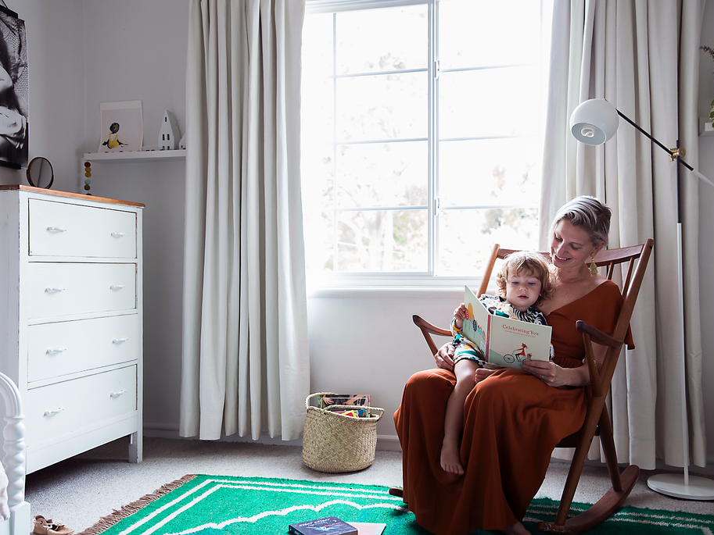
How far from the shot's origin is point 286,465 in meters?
2.55

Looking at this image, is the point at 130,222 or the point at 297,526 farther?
the point at 130,222

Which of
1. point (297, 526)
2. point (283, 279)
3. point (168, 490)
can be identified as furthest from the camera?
point (283, 279)

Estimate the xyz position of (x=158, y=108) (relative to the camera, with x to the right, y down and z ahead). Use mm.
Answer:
(-1030, -827, 3033)

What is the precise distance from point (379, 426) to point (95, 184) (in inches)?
77.0

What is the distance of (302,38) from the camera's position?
273 centimetres

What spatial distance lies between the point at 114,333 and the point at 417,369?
135 centimetres

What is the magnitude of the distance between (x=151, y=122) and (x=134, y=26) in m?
0.51

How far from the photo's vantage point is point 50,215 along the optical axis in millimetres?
2126

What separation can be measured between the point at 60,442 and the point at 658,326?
93.4 inches

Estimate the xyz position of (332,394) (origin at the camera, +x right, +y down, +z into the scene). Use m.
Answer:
(-0.11, 0.59, 2.75)

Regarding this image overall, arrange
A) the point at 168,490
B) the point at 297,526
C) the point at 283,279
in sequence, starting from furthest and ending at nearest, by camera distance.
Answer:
the point at 283,279 → the point at 168,490 → the point at 297,526

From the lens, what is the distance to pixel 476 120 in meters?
2.81

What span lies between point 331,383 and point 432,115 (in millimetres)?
1373

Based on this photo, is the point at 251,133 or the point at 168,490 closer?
the point at 168,490

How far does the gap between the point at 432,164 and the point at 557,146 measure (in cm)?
58

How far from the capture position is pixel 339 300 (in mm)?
2820

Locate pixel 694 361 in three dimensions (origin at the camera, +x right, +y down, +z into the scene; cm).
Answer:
(132, 37, 231)

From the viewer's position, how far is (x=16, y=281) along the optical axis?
2.00 metres

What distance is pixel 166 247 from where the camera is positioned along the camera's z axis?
304cm

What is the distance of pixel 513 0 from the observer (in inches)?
108

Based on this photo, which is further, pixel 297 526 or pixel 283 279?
pixel 283 279

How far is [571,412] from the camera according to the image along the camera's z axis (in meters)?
1.78
